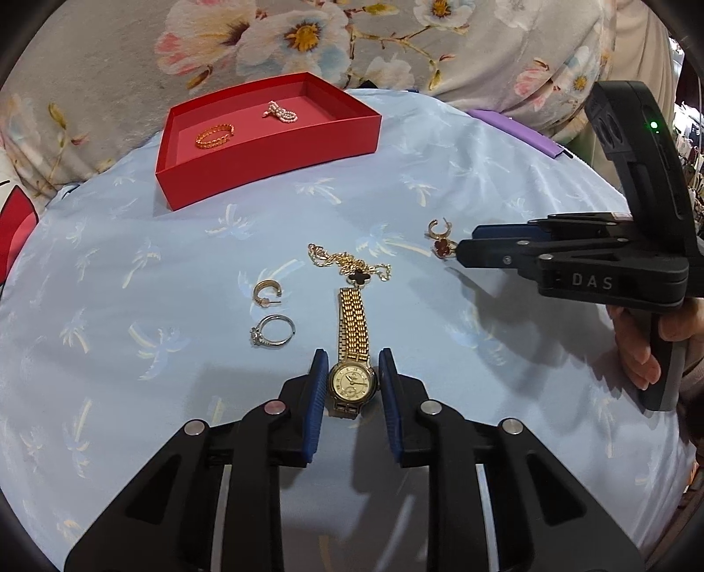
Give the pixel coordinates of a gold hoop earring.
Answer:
(266, 292)

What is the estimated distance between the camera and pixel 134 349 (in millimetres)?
126

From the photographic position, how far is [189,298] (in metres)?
0.154

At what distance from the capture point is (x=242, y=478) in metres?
0.046

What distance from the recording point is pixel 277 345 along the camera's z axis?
0.137 m

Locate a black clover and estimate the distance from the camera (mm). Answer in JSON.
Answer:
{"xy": [358, 275], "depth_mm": 171}

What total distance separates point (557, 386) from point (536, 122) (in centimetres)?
82.2

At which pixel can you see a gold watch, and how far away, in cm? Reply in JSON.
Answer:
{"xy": [352, 382], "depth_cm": 11.1}

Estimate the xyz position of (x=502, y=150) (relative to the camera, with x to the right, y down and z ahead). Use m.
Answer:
(0.262, -0.236, 0.376)

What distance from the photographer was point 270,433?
0.066m

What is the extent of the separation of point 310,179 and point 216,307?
0.533 ft

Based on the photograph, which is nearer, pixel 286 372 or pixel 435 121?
pixel 286 372

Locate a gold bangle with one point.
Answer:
[214,135]

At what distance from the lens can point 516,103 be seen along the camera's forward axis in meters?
0.537

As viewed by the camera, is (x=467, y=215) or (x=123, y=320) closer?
(x=123, y=320)

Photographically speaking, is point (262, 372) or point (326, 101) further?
point (326, 101)

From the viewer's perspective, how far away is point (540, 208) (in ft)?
0.822

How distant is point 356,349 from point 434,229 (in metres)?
0.126

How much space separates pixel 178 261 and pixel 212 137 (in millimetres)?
243

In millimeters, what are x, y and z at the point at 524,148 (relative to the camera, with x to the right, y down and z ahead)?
(350, -279, 416)

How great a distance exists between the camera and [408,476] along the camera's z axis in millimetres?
96

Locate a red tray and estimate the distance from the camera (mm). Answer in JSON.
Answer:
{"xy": [273, 163], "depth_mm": 242}

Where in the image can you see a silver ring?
(273, 331)
